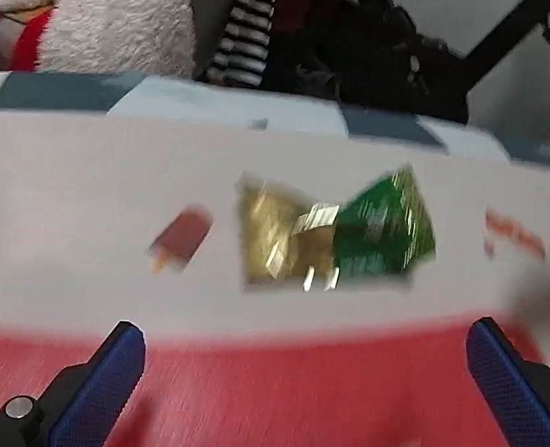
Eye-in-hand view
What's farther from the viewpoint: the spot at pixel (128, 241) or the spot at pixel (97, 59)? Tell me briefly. I think the spot at pixel (97, 59).
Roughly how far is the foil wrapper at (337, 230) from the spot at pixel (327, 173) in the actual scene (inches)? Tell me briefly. roughly 2.2 inches
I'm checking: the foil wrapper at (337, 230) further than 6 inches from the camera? Yes.
